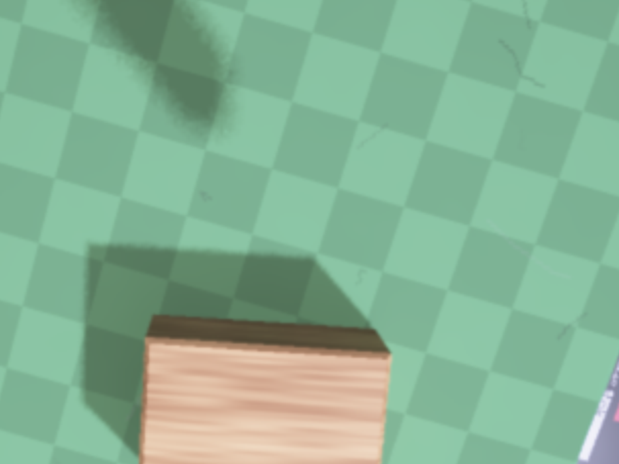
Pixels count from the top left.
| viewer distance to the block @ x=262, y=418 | 17.7 cm |
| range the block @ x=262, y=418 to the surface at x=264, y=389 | 0.7 cm |
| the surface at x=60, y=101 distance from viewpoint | 18.3 cm |
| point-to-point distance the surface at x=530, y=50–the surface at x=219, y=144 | 7.4 cm |
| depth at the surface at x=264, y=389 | 17.6 cm |
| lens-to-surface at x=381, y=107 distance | 19.1 cm |
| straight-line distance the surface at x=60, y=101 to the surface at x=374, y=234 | 8.0 cm |
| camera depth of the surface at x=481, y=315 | 20.2 cm |
